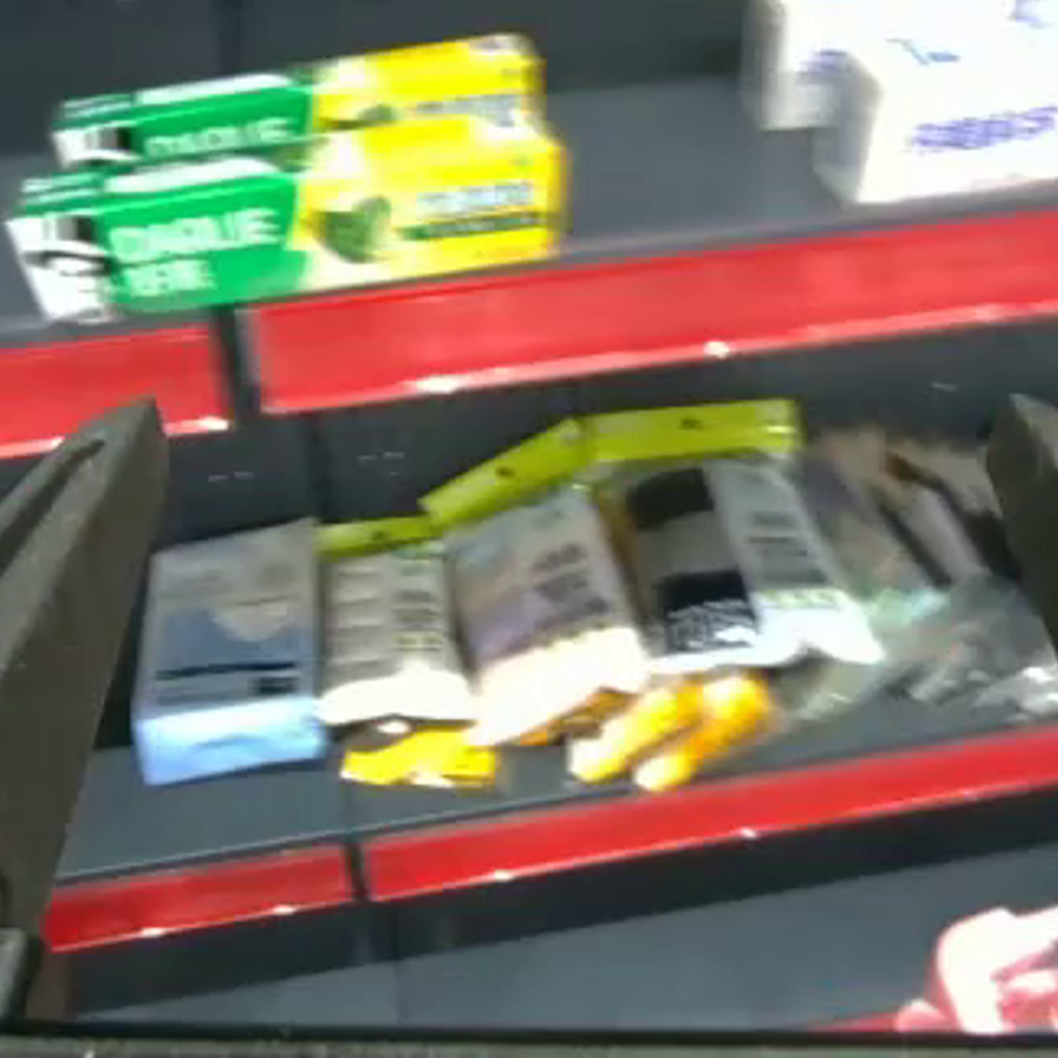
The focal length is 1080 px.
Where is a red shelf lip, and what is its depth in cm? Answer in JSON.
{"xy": [564, 320], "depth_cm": 40.0}
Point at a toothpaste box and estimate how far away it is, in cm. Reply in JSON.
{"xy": [424, 196], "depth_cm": 37.2}
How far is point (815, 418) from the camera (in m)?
0.876
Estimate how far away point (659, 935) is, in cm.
101.3
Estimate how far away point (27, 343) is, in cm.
38.4
